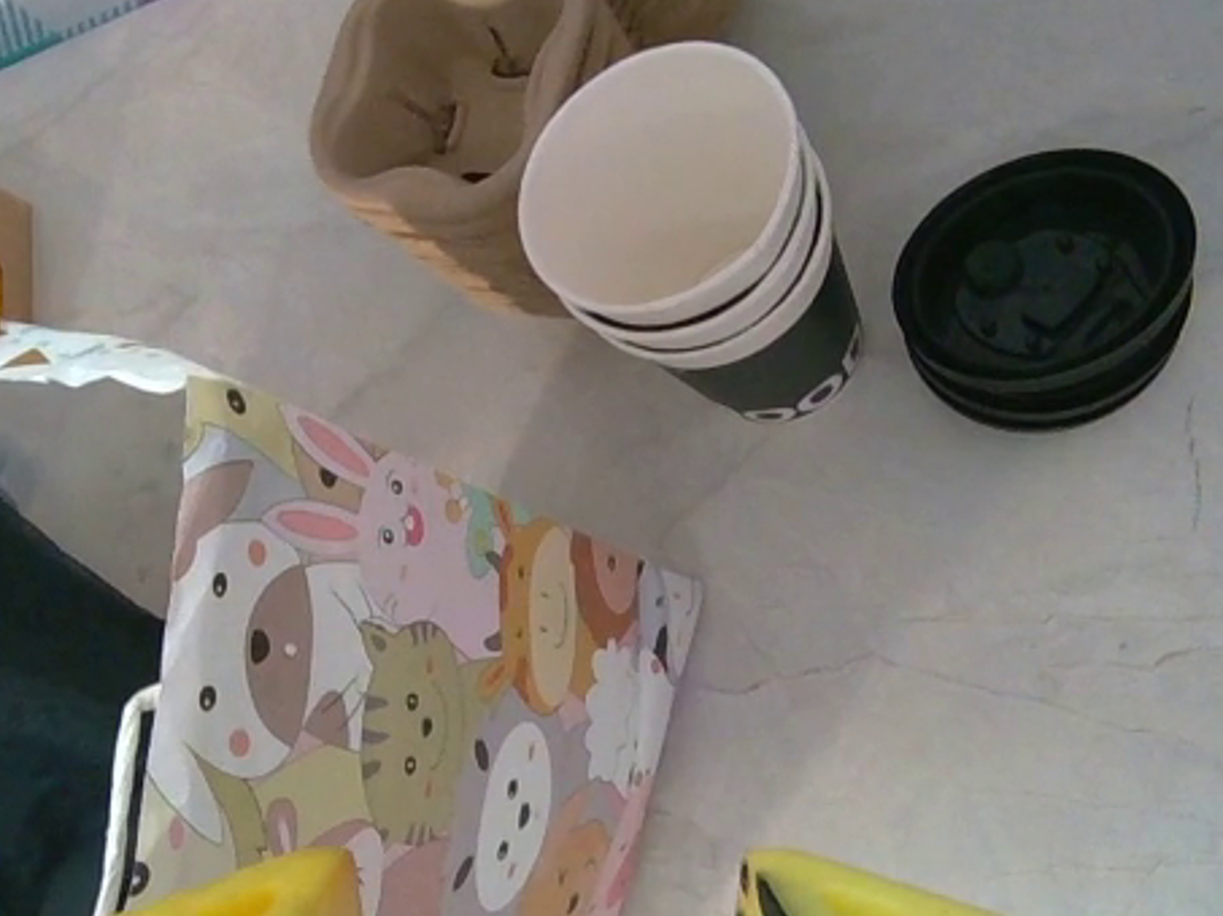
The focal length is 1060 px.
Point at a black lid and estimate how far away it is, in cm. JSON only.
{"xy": [1048, 268], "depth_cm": 35.9}
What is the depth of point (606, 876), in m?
0.364
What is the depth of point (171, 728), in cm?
18.8
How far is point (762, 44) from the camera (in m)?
0.475
